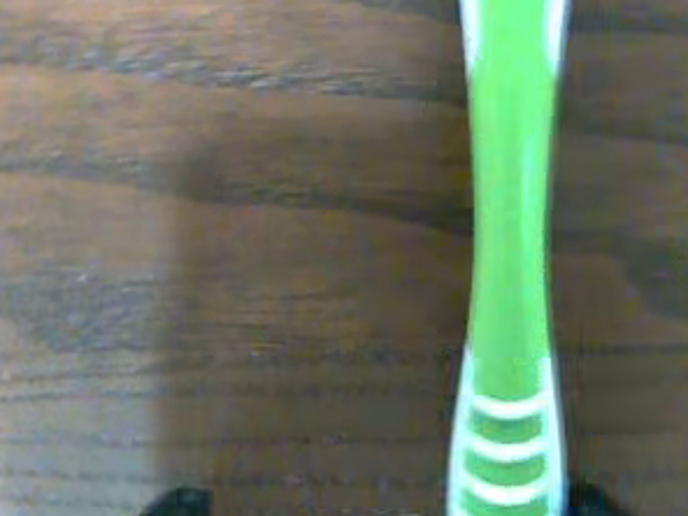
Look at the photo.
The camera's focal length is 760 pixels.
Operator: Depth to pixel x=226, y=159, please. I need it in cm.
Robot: 9.8cm
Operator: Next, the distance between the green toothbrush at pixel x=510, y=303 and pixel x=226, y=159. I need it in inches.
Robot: 1.6in
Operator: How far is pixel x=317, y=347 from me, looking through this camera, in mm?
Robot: 99mm
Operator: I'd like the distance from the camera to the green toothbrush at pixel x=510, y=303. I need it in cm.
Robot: 8.5cm
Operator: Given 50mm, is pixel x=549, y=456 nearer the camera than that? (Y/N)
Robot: N
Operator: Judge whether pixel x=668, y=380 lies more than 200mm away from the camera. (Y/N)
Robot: N
